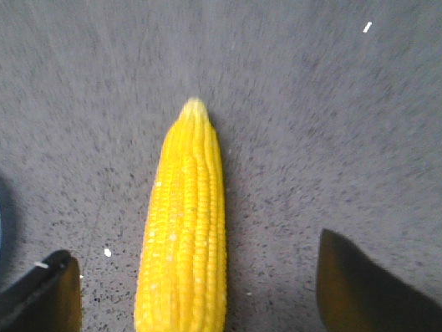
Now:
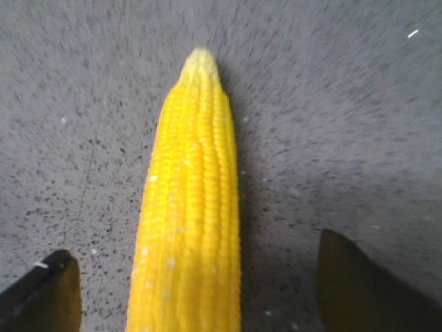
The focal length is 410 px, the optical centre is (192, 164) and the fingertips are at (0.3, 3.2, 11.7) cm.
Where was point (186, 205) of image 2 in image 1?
[184, 198]
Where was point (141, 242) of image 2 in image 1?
[149, 228]
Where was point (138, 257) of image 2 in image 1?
[146, 239]
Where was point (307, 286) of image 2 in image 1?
[279, 272]
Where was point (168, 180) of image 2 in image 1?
[170, 182]
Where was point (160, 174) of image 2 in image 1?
[164, 180]
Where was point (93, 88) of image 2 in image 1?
[109, 131]
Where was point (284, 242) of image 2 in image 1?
[261, 239]
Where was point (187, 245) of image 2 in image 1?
[185, 226]
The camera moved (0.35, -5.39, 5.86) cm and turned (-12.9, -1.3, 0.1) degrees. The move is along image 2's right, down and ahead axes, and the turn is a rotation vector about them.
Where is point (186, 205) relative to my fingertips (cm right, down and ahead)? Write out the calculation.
In image 1: (184, 198)
Lens distortion: small
Corrected for the turn = (184, 198) rotated by (12.9, 1.3, -0.1) degrees = (193, 105)
Disparity in y = 105 - 205 = -100 px
Pixels from centre = 105 - 164 = -59 px
Depth = (focal length × move down - pixels from centre × move ahead) / disparity = (410 × (-5.39) - (-59) × 5.86) / (-100) = (-2209.9 - (-345.74)) / (-100) = -1864.16 / (-100) = 18.6 cm
Right of the camera = (x - centre x) × depth / focal length = (186 - 192) × 18.6 / 410 = -0.3 cm
Down from the camera = (y - centre y) × depth / focal length = (205 - 164) × 18.6 / 410 = 1.9 cm
From the fingertips = (right, down, depth) - fingertips = (-0.3, 1.9, 18.6) - (0.3, 3.2, 11.7) = (-0.6, -1.3, 6.9) cm
If I closed now, would that point be between the fingertips? no
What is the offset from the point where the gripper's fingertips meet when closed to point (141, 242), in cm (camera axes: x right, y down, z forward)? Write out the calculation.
In image 1: (149, 228)
Lens distortion: small
Corrected for the turn = (149, 228) rotated by (12.9, 1.3, -0.1) degrees = (159, 135)
Disparity in y = 135 - 242 = -107 px
Pixels from centre = 135 - 164 = -29 px
Depth = (focal length × move down - pixels from centre × move ahead) / disparity = (410 × (-5.39) - (-29) × 5.86) / (-107) = (-2209.9 - (-169.94)) / (-107) = -2039.96 / (-107) = 19.1 cm
Right of the camera = (x - centre x) × depth / focal length = (141 - 192) × 19.1 / 410 = -2.4 cm
Down from the camera = (y - centre y) × depth / focal length = (242 - 164) × 19.1 / 410 = 3.6 cm
From the fingertips = (right, down, depth) - fingertips = (-2.4, 3.6, 19.1) - (0.3, 3.2, 11.7) = (-2.7, 0.4, 7.4) cm
If I closed now, would that point be between the fingertips? no
